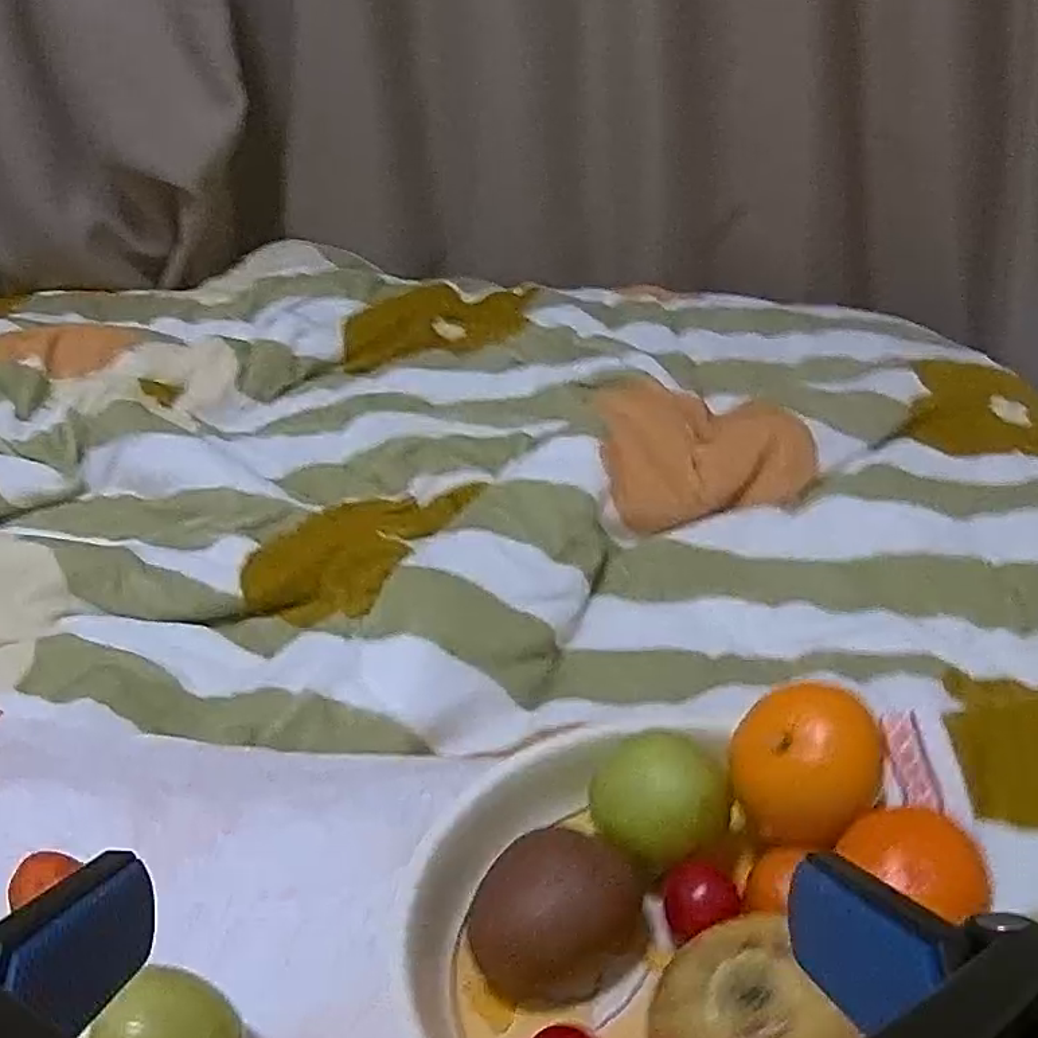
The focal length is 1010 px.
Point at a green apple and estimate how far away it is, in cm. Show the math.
Pixel: (662, 802)
Endpoints: (604, 757), (718, 838)
Size in the image = √((718 − 604)² + (838 − 757)²) = 140 px
Physical size ≈ 5.2 cm
Distance = focal length × physical size / size in the image = 1010 × 5.2 / 140 = 37.5 cm
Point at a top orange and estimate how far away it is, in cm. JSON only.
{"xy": [803, 759], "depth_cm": 33.2}
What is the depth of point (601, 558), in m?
0.833
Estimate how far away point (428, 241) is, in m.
1.419
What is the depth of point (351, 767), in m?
0.457
